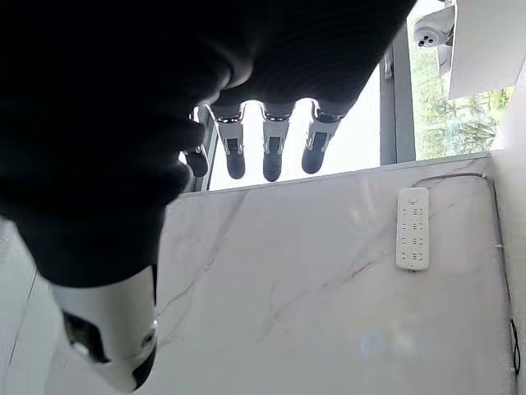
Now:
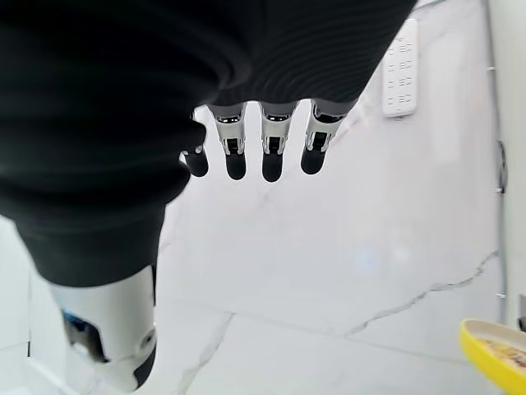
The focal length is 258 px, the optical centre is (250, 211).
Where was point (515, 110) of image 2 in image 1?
[525, 299]
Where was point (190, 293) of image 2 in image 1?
out of view
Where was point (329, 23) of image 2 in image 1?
on the gripper
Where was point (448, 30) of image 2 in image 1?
[457, 202]
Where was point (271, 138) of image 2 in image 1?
on the gripper
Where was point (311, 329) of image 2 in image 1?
out of view
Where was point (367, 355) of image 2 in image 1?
out of view
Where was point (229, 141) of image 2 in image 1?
on the gripper
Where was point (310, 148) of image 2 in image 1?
on the gripper
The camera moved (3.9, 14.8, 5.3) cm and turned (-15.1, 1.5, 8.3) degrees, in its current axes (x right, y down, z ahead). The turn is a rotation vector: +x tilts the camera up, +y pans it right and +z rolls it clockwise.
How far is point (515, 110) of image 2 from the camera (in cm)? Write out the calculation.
Same point in image 1: (525, 299)
Lens distortion: small
With the camera's turn undone = (525, 299) rotated by (15.1, -1.5, -8.3) degrees = (507, 190)
Shift in y = 190 - 110 = 80 px
Pixels from centre = 190 - 211 = -21 px
Depth = (focal length * move down - pixels from centre * move ahead) / shift = (258 * 14.8 - (-21) * 5.3) / 80 = (3818.4 - (-111.3)) / 80 = 3929.7 / 80 = 49.1 cm
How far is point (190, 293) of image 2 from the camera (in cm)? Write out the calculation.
Same point in image 1: out of view, so can't triangulate
Depth ~ 102.6 cm
